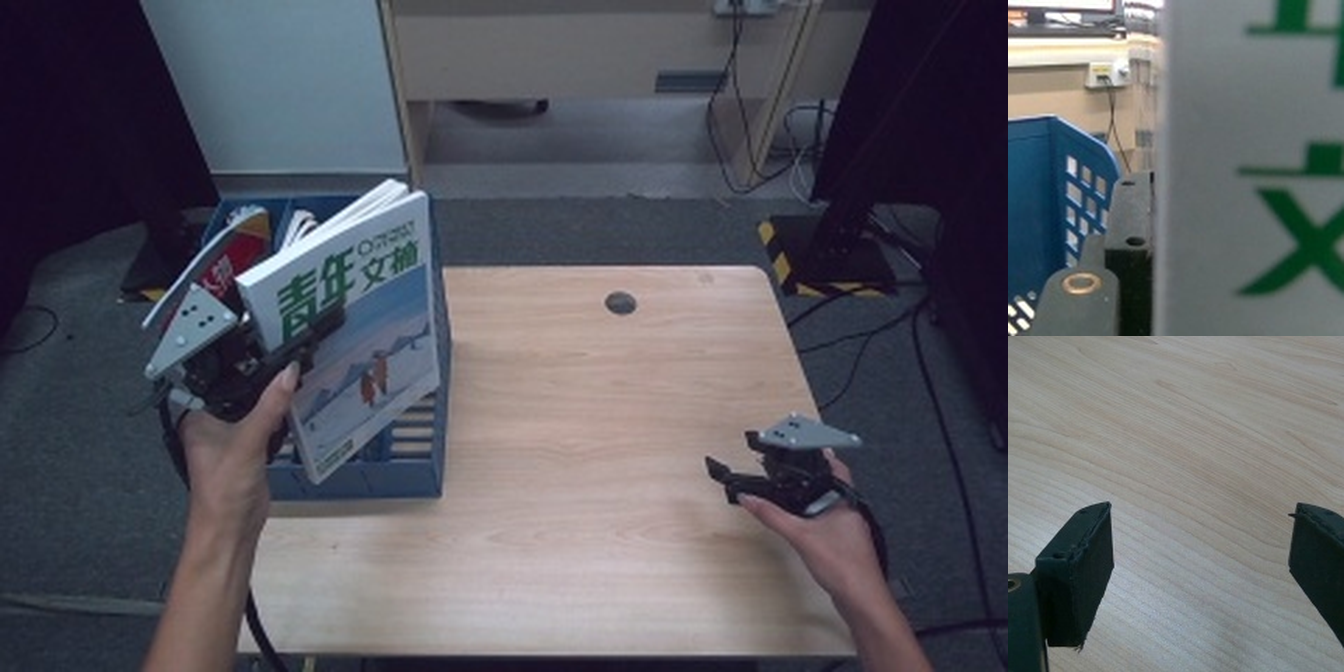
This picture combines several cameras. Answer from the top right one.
does point [1037, 194] sit further than 20 cm away from the lens
Answer yes or no.
yes
What distance is point [1013, 78] from the camera at (centimetres)? Answer in a sentence.
It's 144 cm away.
What's the depth to point [1047, 87] (centimetres)? Answer in a sentence.
It's 152 cm away.
